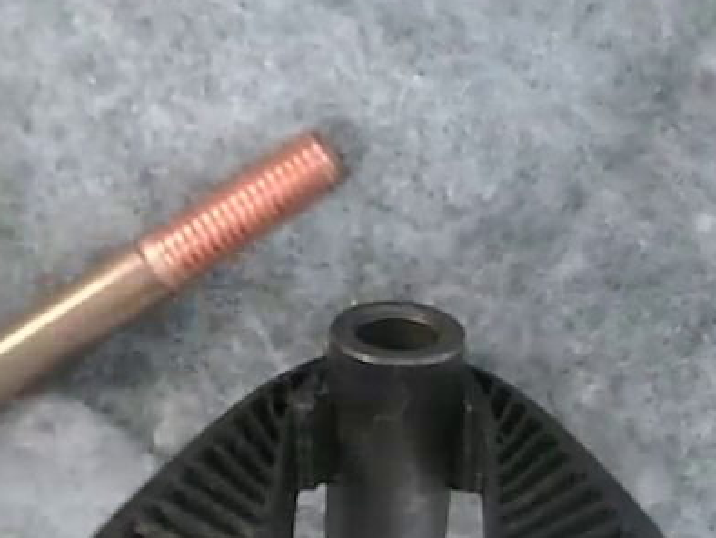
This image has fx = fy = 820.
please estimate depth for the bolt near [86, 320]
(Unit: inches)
5 inches
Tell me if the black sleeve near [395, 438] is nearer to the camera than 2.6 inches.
no
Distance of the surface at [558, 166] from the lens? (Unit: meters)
0.12 meters
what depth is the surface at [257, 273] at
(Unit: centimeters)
13 centimeters
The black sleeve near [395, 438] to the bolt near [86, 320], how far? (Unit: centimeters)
5 centimeters
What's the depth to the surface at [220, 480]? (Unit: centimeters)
10 centimeters
